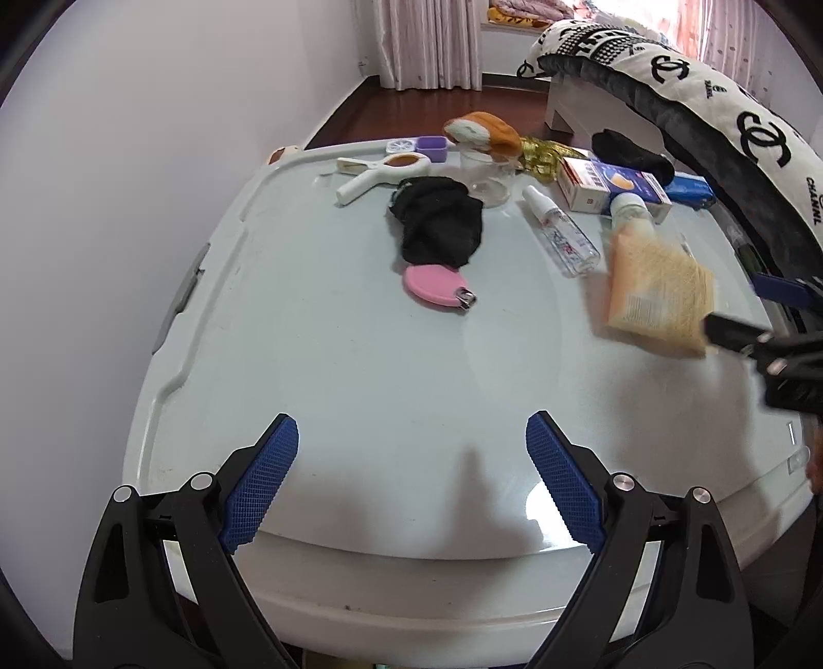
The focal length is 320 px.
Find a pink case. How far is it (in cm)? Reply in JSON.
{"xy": [435, 286], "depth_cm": 20.2}
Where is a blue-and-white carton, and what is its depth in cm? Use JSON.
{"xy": [612, 188], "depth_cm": 21.9}
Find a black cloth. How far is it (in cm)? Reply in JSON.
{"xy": [443, 222], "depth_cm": 20.4}
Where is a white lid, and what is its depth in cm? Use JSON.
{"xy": [319, 371], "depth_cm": 18.4}
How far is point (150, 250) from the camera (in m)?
0.391
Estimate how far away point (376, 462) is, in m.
0.154
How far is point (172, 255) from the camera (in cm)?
44.9
